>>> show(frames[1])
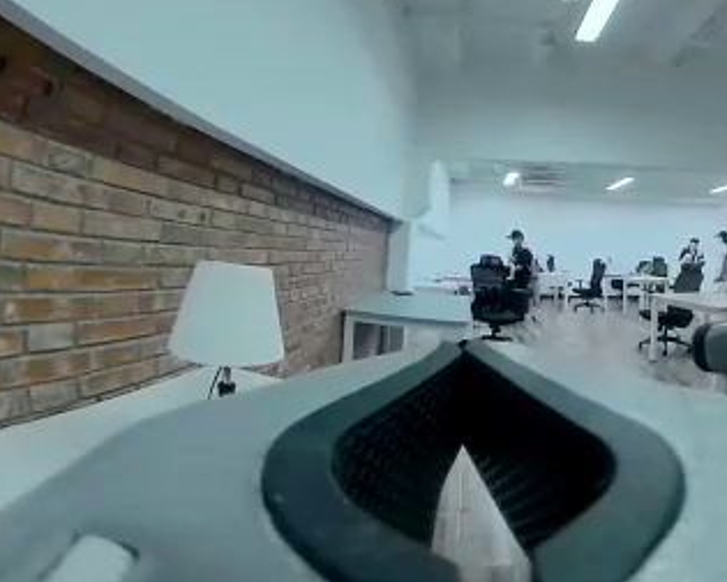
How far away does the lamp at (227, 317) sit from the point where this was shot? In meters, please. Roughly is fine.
Looks like 0.7 m.
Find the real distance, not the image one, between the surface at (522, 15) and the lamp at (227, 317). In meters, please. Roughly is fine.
That's roughly 2.8 m.
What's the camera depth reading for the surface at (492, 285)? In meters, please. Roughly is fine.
Estimated at 4.2 m.
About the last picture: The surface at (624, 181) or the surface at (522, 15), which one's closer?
The nearer one is the surface at (522, 15).
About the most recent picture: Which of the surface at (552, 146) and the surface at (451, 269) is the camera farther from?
The surface at (451, 269) lies farther out.
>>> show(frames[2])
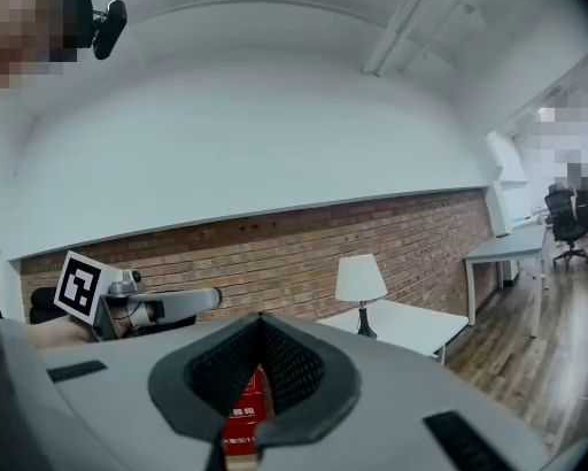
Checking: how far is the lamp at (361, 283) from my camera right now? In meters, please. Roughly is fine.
The camera is 0.7 m from the lamp at (361, 283).
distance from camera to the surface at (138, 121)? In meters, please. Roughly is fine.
Close to 0.7 m.
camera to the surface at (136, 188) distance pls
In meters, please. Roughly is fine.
Roughly 0.7 m.
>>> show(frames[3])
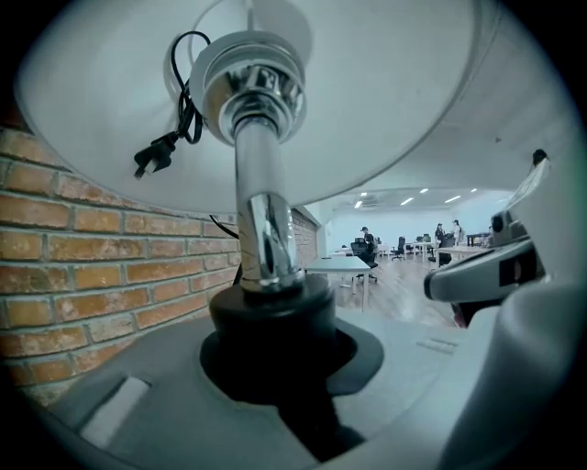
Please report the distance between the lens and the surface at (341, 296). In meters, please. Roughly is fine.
It's 2.5 m away.
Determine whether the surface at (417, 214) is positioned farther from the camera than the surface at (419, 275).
Yes.
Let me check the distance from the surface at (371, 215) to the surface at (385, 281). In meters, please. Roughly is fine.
Somewhere around 2.9 m.
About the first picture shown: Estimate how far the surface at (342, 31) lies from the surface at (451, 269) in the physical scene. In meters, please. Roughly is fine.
I get 4.4 m.
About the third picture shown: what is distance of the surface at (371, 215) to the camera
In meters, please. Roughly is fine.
Roughly 5.0 m.
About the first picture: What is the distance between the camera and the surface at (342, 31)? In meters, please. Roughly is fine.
It's 1.3 m away.
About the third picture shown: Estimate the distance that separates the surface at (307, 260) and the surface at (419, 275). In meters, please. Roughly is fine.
Around 3.4 m.
